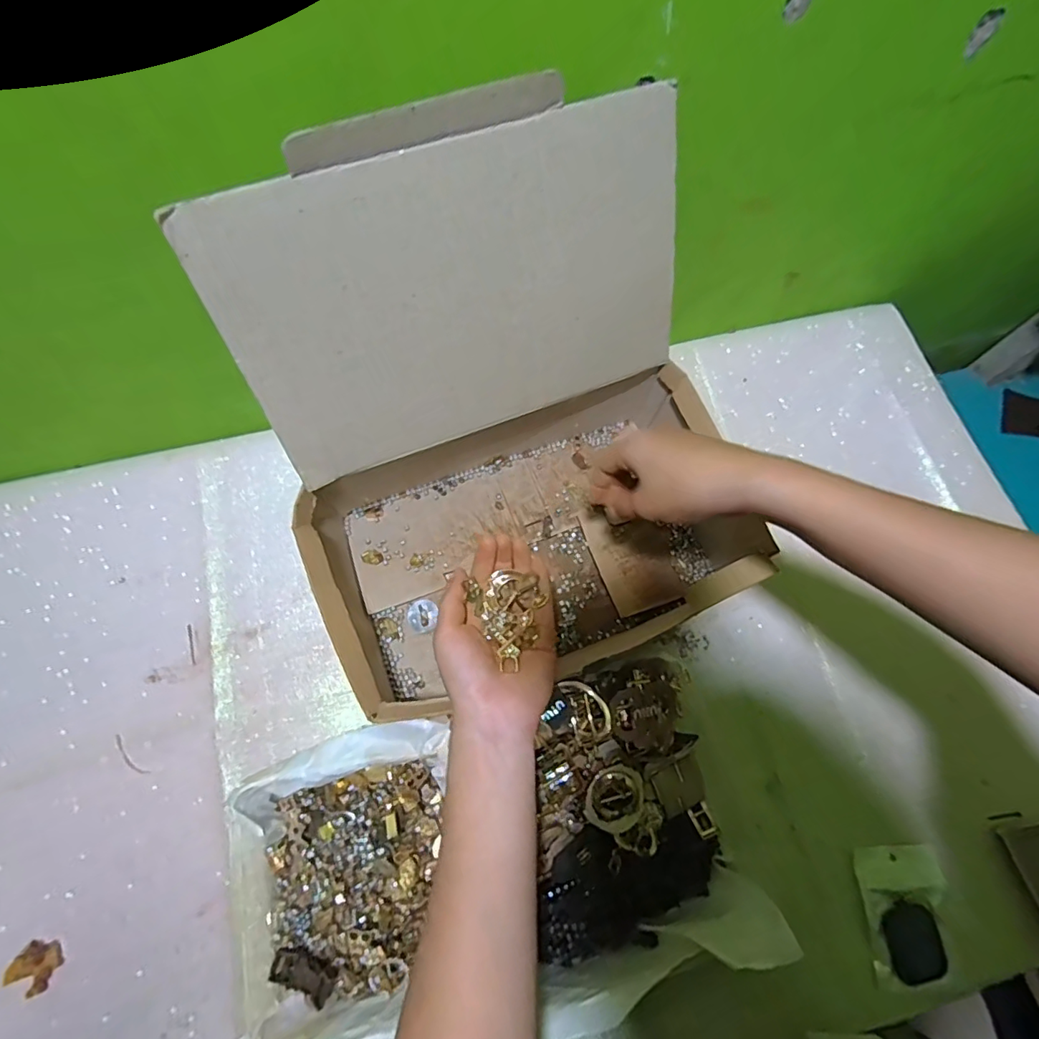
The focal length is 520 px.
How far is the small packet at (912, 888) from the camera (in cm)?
41.1
